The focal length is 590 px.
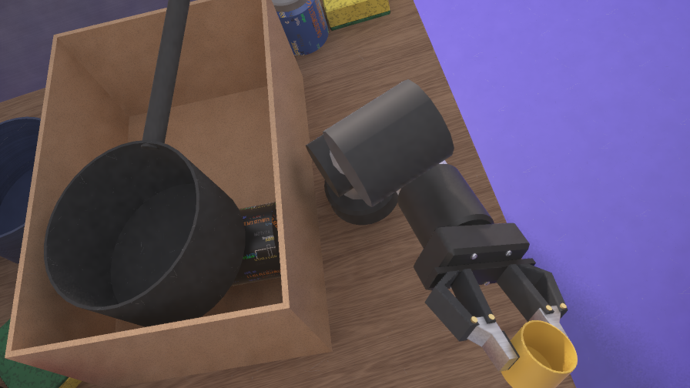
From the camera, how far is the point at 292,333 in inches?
22.17

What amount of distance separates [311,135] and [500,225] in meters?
0.365

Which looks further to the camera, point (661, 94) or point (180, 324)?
point (661, 94)

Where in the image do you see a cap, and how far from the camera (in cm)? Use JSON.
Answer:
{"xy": [546, 352], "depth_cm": 42.3}

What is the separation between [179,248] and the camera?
634 mm

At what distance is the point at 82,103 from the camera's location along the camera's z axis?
72.5cm

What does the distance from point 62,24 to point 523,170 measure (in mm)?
1164

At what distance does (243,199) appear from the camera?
747mm

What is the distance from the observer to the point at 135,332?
1.675 ft

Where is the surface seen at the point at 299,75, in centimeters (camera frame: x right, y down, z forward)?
(-6.0, -15.8, 79.8)

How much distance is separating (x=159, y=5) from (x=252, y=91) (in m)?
0.465

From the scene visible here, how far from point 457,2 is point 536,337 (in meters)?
1.689

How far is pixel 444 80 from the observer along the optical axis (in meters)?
0.774

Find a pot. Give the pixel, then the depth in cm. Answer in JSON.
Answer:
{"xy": [146, 220], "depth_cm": 66.4}

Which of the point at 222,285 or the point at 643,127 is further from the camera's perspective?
the point at 643,127

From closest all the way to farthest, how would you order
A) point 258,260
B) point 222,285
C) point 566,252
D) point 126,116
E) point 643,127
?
point 222,285 < point 258,260 < point 126,116 < point 566,252 < point 643,127

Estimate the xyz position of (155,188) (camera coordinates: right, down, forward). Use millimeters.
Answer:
(-212, -6, 666)

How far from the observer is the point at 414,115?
40.9 cm

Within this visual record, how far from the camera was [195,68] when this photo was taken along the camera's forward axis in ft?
2.541
